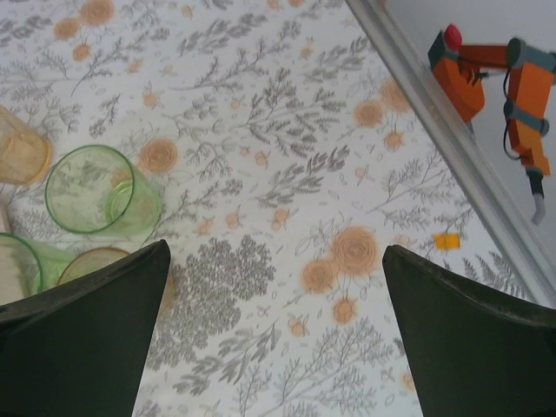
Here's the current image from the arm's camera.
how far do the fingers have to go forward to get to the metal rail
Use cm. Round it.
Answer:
roughly 9cm
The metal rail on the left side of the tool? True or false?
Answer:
false
